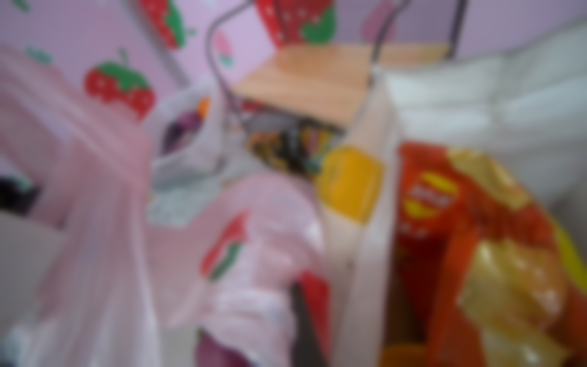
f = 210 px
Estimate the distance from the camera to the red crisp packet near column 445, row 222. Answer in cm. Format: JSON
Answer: {"value_cm": 15.9}
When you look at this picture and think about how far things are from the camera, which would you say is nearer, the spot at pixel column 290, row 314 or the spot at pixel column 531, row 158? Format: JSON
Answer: {"value": "spot at pixel column 290, row 314"}
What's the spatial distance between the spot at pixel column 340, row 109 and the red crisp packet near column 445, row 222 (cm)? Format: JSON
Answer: {"value_cm": 13.5}
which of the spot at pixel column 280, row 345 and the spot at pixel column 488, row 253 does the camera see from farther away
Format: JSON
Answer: {"value": "spot at pixel column 488, row 253"}
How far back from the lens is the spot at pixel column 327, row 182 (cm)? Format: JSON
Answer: {"value_cm": 11.6}
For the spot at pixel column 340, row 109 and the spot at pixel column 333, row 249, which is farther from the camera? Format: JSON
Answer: {"value": "spot at pixel column 340, row 109"}
